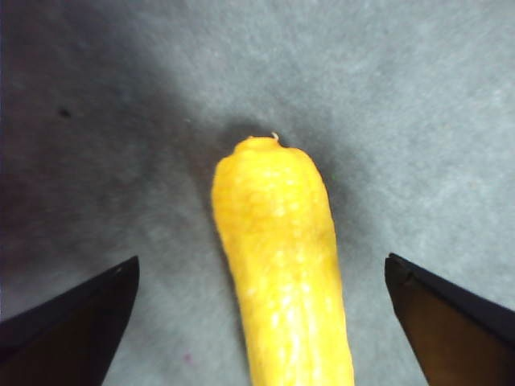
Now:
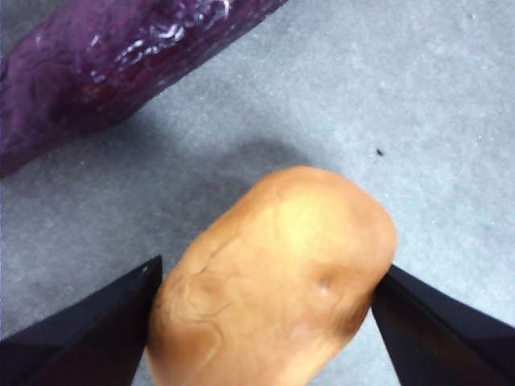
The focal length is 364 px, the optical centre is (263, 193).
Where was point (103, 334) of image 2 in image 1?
on the gripper
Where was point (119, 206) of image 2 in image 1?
out of view
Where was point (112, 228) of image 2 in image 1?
out of view
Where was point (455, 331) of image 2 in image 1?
on the gripper
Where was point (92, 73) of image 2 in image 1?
out of view
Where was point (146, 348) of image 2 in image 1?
on the gripper
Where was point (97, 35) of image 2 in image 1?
out of view
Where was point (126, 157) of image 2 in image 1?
out of view
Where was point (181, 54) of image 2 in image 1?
out of view
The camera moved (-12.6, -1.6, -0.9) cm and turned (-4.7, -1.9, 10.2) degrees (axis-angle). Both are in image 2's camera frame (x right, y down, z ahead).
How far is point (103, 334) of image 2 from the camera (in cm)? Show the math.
Match in image 1: it moves with the camera, so can't triangulate
Estimated depth ≈ 9.2 cm
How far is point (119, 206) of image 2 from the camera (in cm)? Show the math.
Match in image 1: out of view, so can't triangulate
Estimated depth ≈ 14.8 cm
